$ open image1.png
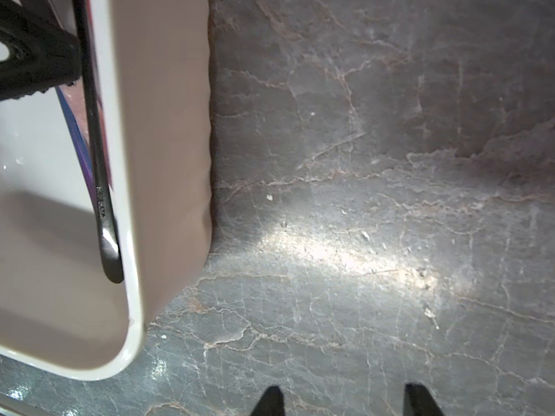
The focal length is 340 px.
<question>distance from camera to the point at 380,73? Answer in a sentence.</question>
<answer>The depth is 137 mm.</answer>
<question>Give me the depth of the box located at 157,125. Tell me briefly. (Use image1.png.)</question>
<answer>Maybe 130 mm.</answer>
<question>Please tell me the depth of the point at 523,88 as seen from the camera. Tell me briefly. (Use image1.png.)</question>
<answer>Looks like 115 mm.</answer>
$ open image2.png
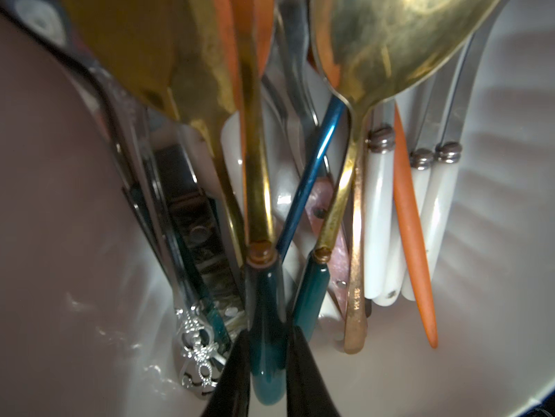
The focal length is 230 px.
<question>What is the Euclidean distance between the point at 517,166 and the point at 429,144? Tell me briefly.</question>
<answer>~30 mm</answer>
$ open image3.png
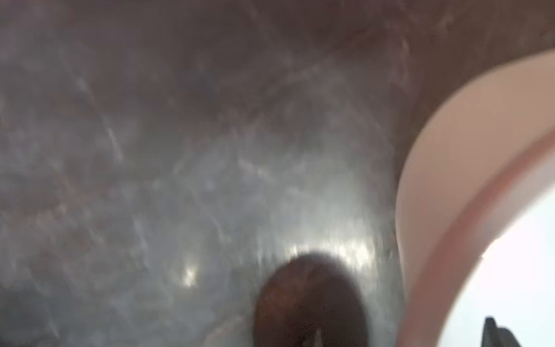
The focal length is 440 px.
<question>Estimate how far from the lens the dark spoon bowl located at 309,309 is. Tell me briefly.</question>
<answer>Estimated at 152 mm.</answer>
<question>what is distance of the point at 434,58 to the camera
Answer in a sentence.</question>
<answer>The depth is 114 mm.</answer>
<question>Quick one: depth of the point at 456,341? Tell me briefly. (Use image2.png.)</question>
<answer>Approximately 126 mm.</answer>
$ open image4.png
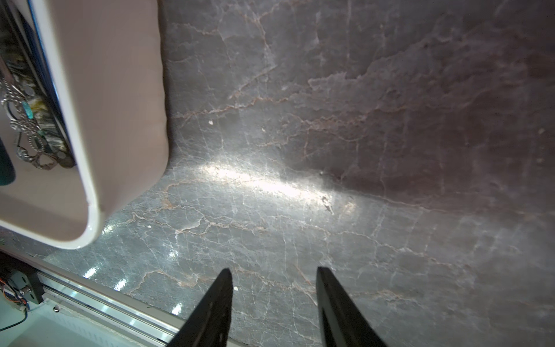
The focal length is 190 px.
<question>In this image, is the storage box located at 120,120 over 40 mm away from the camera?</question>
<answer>Yes.</answer>
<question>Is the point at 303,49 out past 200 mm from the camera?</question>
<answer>No.</answer>
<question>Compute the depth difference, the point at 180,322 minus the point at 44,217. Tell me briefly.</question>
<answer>About 112 mm further away.</answer>
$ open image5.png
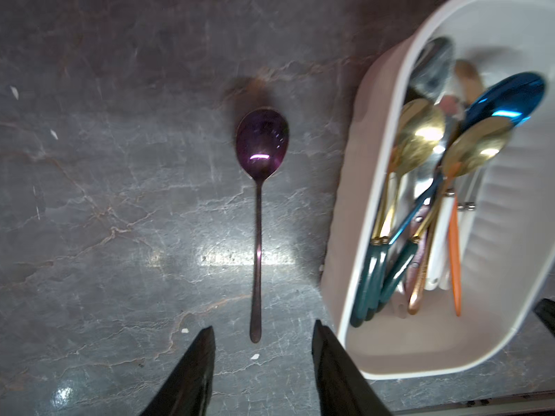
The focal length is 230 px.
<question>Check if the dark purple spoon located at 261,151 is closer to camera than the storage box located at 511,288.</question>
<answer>Yes.</answer>
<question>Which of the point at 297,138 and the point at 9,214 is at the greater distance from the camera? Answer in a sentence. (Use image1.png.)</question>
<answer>The point at 9,214 is further.</answer>
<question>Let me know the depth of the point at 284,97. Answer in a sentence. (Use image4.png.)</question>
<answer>It's about 118 mm away.</answer>
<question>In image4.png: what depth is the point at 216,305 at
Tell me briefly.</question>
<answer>Approximately 74 mm.</answer>
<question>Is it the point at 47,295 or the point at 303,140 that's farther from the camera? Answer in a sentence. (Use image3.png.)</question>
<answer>It would be the point at 47,295.</answer>
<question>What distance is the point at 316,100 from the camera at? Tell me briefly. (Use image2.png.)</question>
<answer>Roughly 71 mm from the viewpoint.</answer>
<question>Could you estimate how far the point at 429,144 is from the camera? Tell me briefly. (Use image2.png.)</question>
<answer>95 mm from the camera.</answer>
